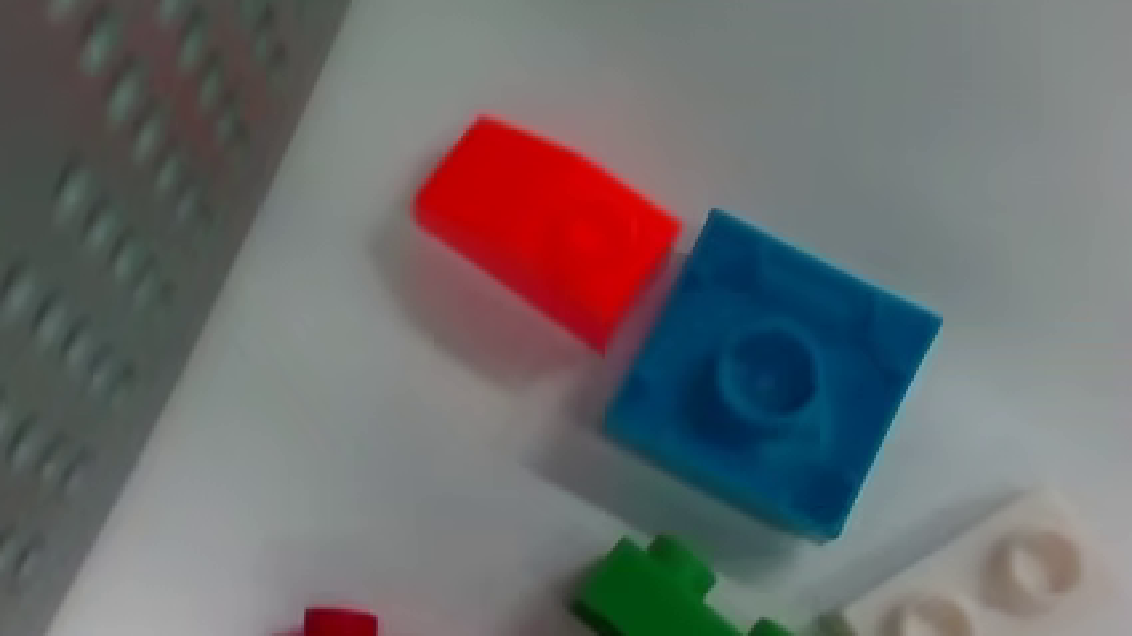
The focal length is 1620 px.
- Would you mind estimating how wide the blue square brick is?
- About 31 mm
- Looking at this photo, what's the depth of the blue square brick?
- About 205 mm
